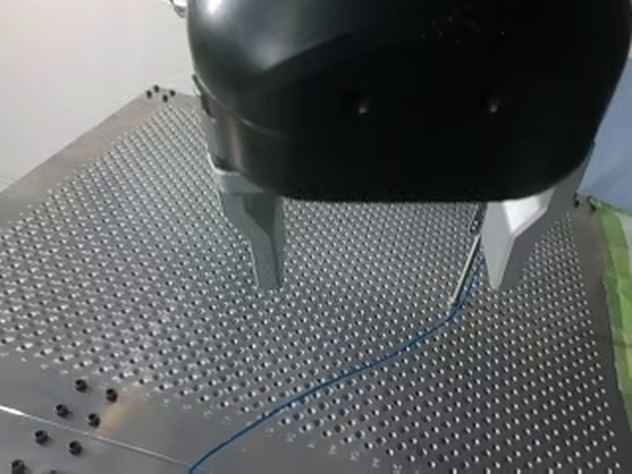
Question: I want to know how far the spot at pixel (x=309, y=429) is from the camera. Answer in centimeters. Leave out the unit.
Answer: 55.3

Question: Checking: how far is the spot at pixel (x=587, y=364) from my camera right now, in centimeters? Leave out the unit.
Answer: 68.2

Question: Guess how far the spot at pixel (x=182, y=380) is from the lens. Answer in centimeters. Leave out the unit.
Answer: 57.8

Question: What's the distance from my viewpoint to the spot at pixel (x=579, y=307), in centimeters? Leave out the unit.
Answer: 77.2

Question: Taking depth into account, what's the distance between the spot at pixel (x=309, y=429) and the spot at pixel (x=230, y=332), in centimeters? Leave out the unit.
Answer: 14.3

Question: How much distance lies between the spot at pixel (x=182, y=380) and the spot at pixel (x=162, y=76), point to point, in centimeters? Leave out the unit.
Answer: 119.4

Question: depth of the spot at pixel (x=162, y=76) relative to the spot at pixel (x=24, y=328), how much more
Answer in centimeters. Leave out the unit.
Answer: 99.8

